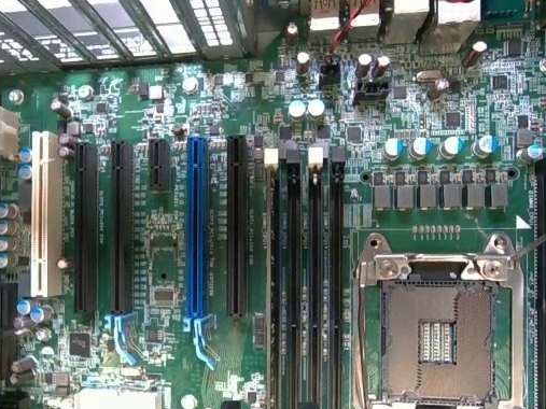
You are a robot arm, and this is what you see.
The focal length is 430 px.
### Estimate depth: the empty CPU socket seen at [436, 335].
The depth is 20.1cm.

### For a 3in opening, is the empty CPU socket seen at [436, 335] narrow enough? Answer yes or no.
yes

